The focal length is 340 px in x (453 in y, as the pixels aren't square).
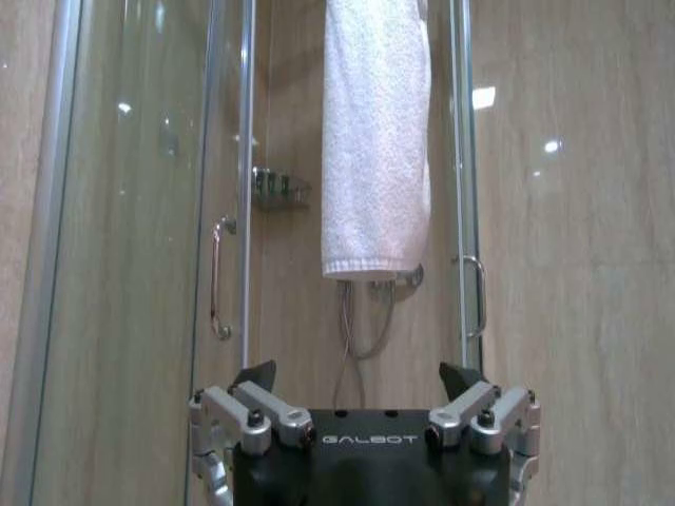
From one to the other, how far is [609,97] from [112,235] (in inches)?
55.62

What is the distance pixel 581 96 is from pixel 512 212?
36.1 cm

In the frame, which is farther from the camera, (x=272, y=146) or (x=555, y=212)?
(x=272, y=146)

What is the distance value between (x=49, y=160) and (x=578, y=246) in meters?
1.391

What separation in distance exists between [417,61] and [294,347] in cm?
101.4

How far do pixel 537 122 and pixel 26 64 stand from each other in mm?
1372

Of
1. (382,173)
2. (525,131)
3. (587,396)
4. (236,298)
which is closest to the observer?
(382,173)

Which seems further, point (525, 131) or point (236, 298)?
point (525, 131)

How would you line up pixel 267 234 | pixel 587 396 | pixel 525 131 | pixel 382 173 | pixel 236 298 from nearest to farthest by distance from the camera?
pixel 382 173, pixel 236 298, pixel 587 396, pixel 525 131, pixel 267 234

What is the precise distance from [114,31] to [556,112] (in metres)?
1.288

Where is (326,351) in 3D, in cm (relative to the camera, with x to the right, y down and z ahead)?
(-5.3, 26.7, 130.8)

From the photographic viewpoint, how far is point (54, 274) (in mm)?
649

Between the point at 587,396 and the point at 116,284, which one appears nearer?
the point at 116,284

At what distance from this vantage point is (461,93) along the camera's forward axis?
0.861 m

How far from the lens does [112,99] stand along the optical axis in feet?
2.230

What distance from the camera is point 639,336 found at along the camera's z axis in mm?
995

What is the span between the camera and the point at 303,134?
1.467m

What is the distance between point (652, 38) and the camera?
1086 mm

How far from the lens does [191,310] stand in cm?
54.8

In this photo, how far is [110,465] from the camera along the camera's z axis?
564 millimetres

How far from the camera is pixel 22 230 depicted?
25.08 inches

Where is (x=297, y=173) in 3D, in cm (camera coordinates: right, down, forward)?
(-17.9, -26.7, 145.0)

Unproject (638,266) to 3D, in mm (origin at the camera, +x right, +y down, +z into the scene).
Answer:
(893, 19, 1020)
